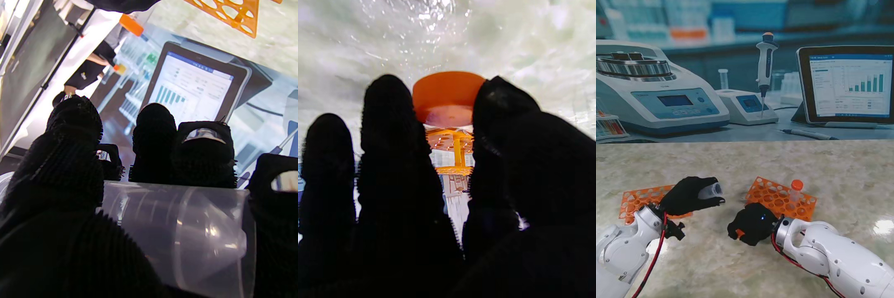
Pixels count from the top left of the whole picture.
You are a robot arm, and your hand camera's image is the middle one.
I'd like the distance from the camera to the point at x=355, y=94. Reply in plain English.
From the lens, the point at x=355, y=94 is about 0.175 metres away.
Estimate how far from the lens the point at x=377, y=182 is. Reply in plain English.
The point at x=377, y=182 is at a depth of 0.080 metres.
how far away is the point at x=515, y=49 from the orange cap at x=446, y=98
Reply in plain English.
The segment joining the orange cap at x=446, y=98 and the point at x=515, y=49 has a length of 0.062 metres.
Tell me how far into the scene the orange cap at x=446, y=98 sits, measured from the camera. Reply in plain English.
The orange cap at x=446, y=98 has a depth from the camera of 0.100 metres.
In three-dimensional space, how far apart are the point at x=355, y=94 and the point at x=554, y=27? Reply in plain English.
The Euclidean distance from the point at x=355, y=94 to the point at x=554, y=27 measures 0.139 metres.
What distance separates the point at x=492, y=130 from the camera? Reply in plain English.
The depth at the point at x=492, y=130 is 0.084 metres.
Which sits further from the lens, the point at x=554, y=27 or the point at x=533, y=127? Reply in plain English.
Looking at the point at x=533, y=127 and the point at x=554, y=27, the one further back is the point at x=554, y=27.
how far is it the point at x=384, y=166 to the point at x=492, y=130
Reply in plain English.
The distance of the point at x=384, y=166 from the point at x=492, y=130 is about 0.041 metres.
